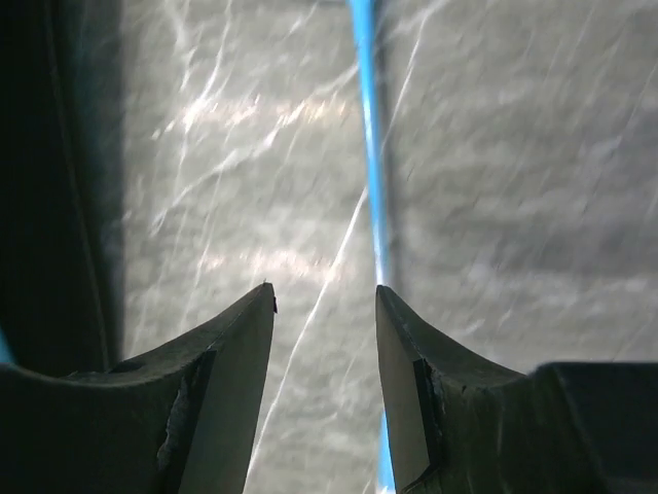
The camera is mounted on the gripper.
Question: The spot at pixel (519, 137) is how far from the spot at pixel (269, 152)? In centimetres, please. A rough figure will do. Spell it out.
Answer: Twelve centimetres.

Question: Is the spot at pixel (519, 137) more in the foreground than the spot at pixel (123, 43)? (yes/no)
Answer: Yes.

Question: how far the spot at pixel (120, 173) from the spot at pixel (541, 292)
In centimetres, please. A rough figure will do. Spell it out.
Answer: Twenty-five centimetres.

